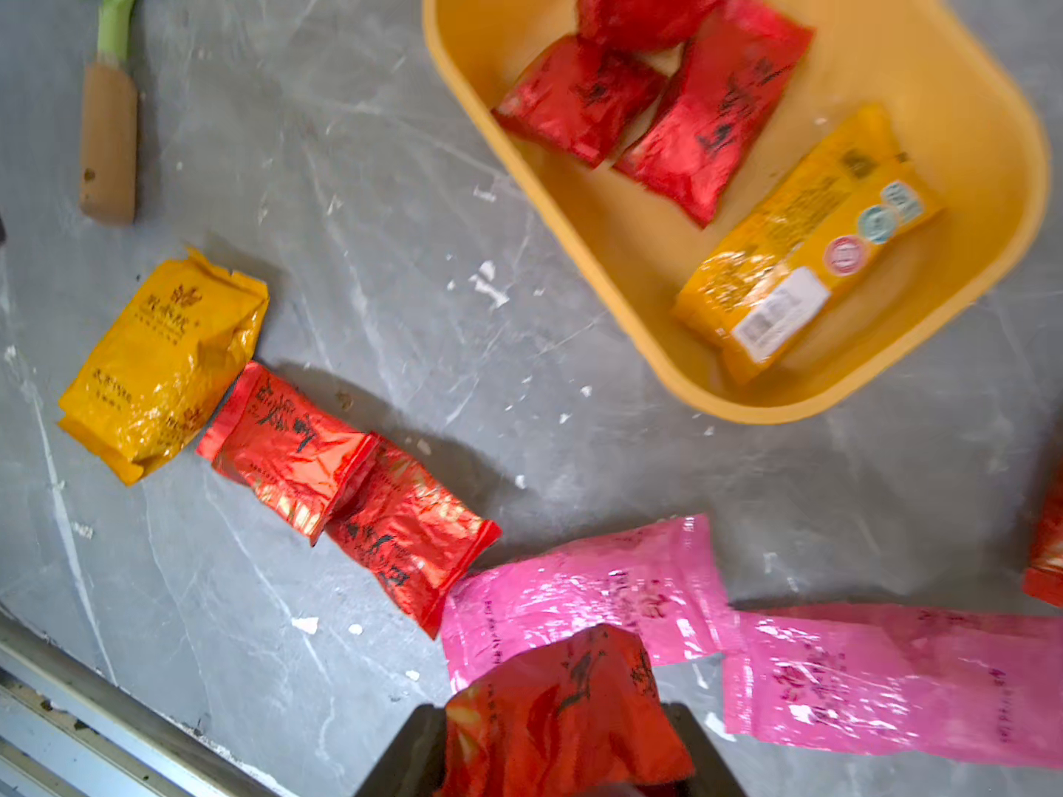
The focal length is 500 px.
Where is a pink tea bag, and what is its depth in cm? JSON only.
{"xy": [637, 580], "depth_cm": 21.0}
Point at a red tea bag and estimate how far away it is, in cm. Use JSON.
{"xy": [272, 445], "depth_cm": 24.1}
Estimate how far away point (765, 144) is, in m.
0.255
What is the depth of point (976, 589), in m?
0.236
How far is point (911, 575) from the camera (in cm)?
24.0
